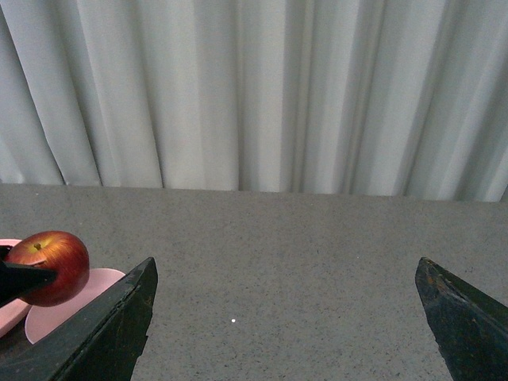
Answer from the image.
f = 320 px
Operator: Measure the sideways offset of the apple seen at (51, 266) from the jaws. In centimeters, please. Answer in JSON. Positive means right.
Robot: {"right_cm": -19.5}
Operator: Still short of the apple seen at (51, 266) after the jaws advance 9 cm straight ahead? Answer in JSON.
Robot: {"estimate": true}
